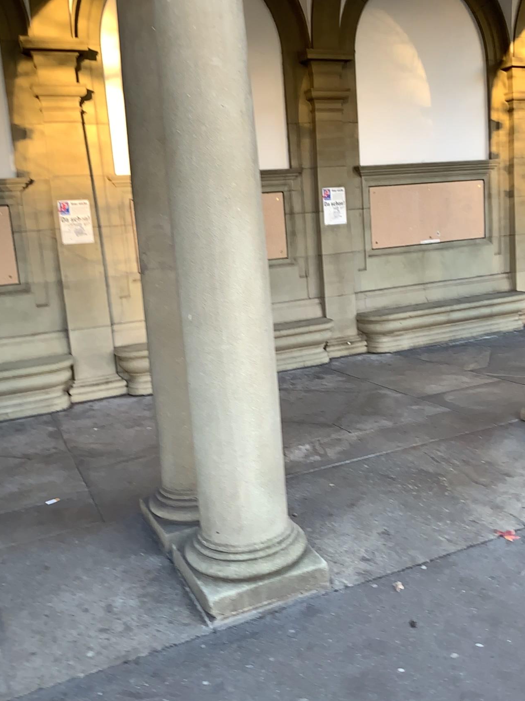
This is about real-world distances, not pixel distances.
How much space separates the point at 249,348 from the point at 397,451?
83.6 inches

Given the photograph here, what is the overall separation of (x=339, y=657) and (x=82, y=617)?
1143 millimetres

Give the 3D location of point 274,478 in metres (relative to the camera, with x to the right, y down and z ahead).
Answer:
(0.05, 0.58, 2.99)

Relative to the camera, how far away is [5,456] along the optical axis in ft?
15.9

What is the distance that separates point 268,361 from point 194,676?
1274mm

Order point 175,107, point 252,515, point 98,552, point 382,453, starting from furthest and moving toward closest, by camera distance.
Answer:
1. point 382,453
2. point 98,552
3. point 252,515
4. point 175,107

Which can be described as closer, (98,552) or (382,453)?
(98,552)

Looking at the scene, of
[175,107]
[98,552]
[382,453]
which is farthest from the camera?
[382,453]

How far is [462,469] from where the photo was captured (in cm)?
414

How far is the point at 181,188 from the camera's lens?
268 cm

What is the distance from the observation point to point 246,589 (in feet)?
9.40

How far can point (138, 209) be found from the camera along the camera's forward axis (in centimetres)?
334

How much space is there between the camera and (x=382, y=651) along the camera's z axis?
2.54 meters

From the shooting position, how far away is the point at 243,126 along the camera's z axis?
2.67 m

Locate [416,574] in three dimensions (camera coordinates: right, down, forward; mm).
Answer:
(708, 1027, 3041)

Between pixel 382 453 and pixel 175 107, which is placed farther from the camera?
pixel 382 453

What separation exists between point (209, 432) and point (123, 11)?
6.85 ft

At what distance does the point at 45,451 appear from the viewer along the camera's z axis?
4994 mm

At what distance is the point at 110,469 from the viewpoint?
4590mm

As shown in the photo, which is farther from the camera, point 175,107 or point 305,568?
point 305,568

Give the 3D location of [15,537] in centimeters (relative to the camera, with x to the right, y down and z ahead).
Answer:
(-139, 105, 372)

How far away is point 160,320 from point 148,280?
0.23m

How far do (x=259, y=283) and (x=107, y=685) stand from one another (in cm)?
165
